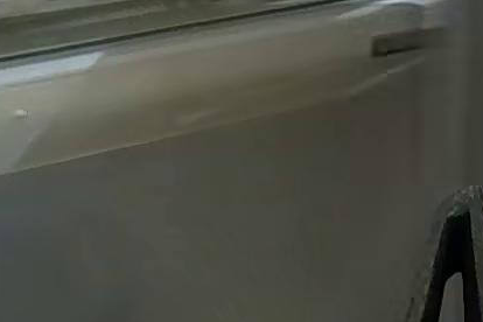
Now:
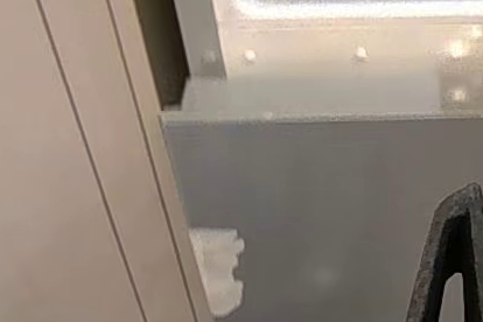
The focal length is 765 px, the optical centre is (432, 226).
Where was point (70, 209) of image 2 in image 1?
out of view
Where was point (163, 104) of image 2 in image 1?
out of view
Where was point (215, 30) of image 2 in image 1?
out of view
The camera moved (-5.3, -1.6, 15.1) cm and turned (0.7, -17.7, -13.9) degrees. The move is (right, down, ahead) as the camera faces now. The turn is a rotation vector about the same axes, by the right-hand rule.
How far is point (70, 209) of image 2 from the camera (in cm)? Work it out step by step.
Same point in image 1: out of view, so can't triangulate
Depth by eye ≈ 63.8 cm
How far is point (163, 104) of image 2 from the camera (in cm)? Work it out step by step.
Same point in image 1: out of view, so can't triangulate
Depth by eye ≈ 58.6 cm
